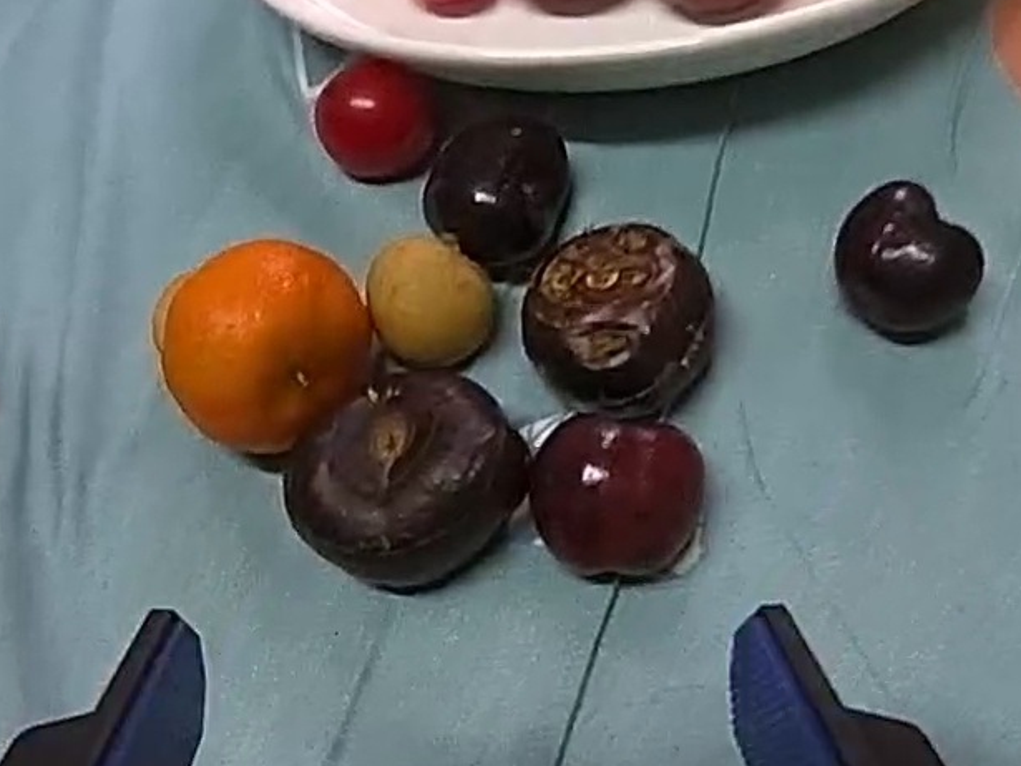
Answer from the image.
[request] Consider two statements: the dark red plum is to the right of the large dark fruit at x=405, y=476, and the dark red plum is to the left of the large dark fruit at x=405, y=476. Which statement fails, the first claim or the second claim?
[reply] the second claim
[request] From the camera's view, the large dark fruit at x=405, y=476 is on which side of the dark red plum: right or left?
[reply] left
